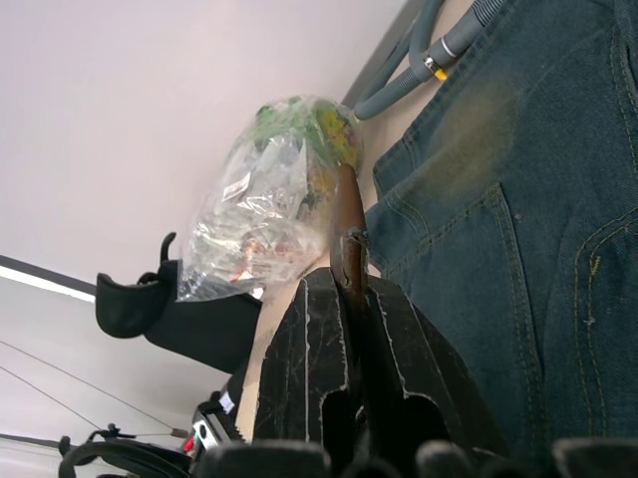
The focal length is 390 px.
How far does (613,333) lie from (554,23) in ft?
0.732

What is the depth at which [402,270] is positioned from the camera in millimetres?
347

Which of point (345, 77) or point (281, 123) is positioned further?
point (345, 77)

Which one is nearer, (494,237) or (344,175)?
(344,175)

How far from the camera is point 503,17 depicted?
330mm

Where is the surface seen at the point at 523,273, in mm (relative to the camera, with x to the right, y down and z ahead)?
(120, 22, 228)

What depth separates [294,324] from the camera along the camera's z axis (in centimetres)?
7.0

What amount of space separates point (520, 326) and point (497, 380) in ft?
0.111

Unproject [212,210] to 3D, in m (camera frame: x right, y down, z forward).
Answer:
(-0.147, -0.035, 0.534)

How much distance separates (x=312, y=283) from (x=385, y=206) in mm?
323

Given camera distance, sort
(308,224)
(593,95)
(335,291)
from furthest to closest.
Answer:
(308,224) > (593,95) > (335,291)

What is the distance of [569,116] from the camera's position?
228 mm

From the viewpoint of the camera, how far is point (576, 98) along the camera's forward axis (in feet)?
0.740

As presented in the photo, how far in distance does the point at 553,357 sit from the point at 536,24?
0.246 m

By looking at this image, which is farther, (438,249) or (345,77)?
(345,77)

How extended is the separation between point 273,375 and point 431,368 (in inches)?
0.99

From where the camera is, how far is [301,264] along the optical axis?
0.559m

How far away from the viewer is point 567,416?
177 millimetres

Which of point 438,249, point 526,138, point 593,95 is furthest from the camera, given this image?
point 438,249

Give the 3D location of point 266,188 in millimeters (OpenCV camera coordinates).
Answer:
(-64, -57, 467)

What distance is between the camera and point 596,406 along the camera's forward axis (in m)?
0.168

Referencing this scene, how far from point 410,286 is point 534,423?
0.153 metres

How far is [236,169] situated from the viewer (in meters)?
0.514
